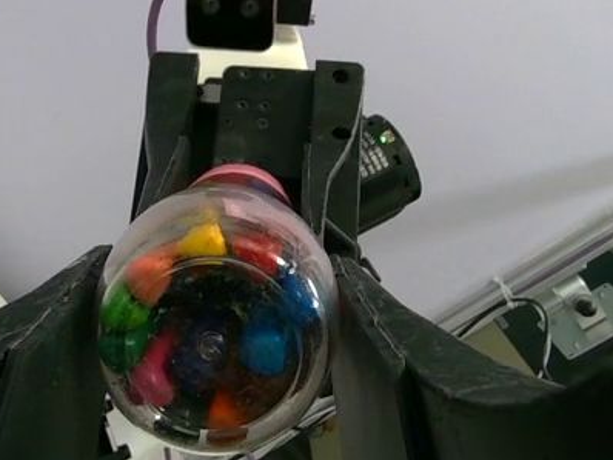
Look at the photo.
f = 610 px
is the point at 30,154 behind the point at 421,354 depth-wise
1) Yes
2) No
1)
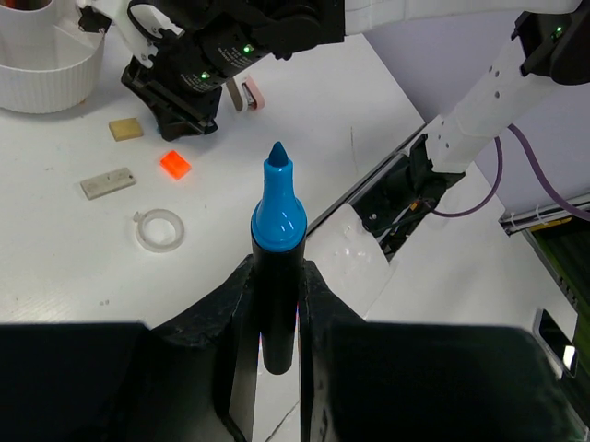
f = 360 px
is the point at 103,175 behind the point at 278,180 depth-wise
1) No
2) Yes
2)
